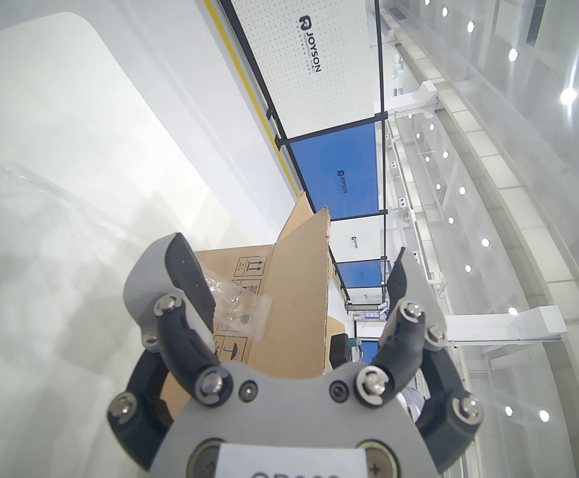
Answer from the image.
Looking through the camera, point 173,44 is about 1.1 m away.
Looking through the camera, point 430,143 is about 9.0 m away.
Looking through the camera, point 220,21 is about 1.5 m away.
